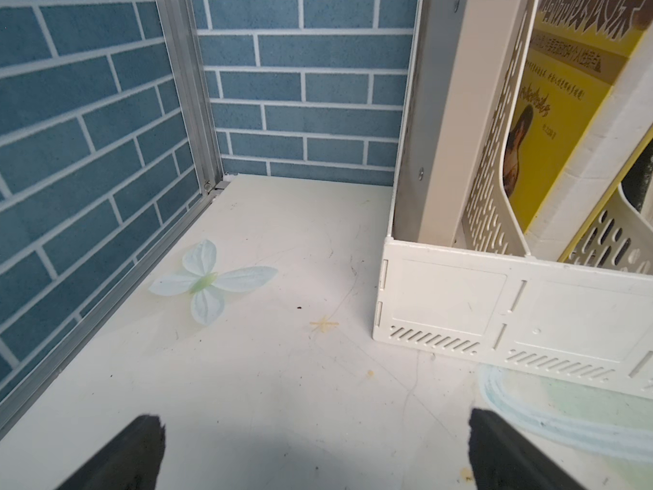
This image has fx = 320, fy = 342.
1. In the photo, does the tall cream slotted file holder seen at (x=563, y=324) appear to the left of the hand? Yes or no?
No.
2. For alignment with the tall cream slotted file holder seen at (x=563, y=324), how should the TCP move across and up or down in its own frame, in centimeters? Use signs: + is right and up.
(15.4, -5.1)
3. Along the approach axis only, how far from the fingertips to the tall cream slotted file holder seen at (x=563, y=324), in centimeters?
9.2
